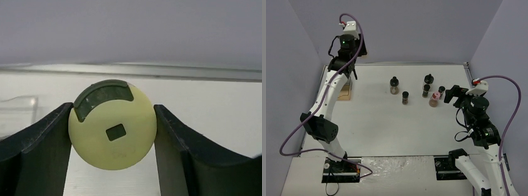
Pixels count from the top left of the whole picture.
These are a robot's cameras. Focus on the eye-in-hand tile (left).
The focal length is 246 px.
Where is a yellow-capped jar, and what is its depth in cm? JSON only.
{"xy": [113, 136], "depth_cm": 12.7}
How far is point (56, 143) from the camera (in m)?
0.109
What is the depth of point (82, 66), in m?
0.619
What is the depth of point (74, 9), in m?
0.443
